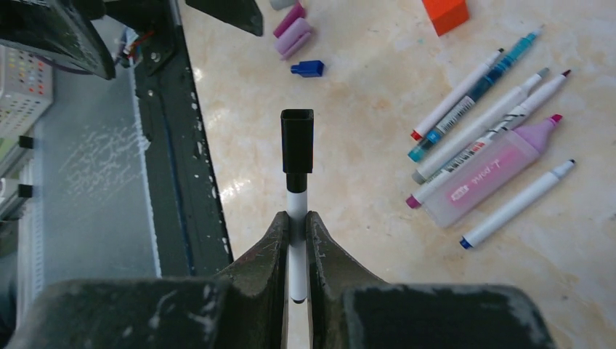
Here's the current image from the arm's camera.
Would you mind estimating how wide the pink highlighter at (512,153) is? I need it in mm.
25 millimeters
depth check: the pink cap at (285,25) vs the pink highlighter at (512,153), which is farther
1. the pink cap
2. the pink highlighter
1
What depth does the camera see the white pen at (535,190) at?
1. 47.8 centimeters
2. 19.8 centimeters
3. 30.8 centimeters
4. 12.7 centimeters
2
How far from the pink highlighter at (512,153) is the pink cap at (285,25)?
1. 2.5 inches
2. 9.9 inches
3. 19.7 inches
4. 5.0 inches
2
